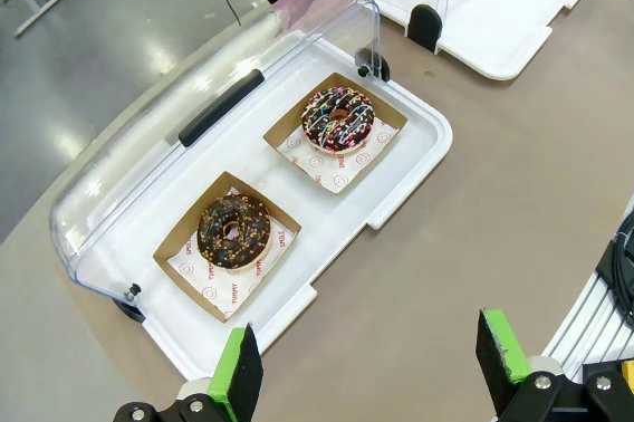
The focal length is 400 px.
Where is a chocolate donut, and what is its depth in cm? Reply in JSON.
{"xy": [241, 213], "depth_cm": 45.9}
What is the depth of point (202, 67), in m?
0.356
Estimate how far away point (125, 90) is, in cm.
167.4
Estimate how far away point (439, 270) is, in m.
0.475
